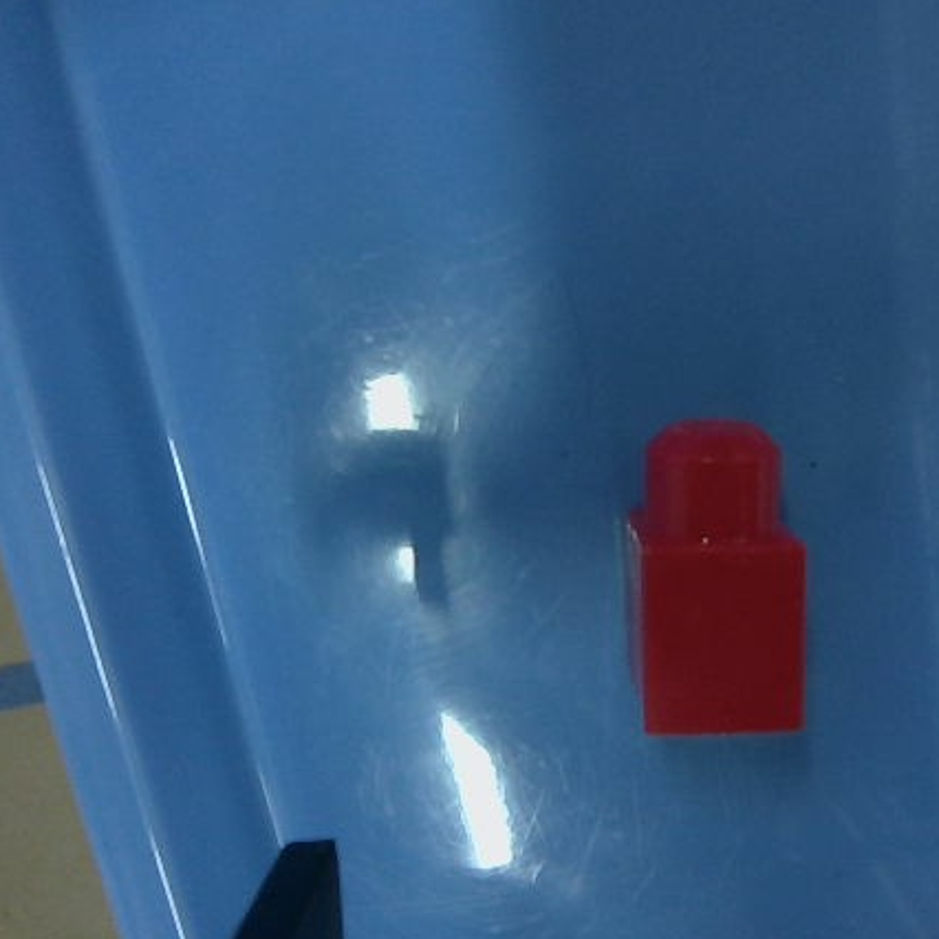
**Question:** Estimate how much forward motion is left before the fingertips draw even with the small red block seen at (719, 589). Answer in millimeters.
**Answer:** 37

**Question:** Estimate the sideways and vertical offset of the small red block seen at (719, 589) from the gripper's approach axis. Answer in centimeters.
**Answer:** 1.6 to the right / 3.5 up

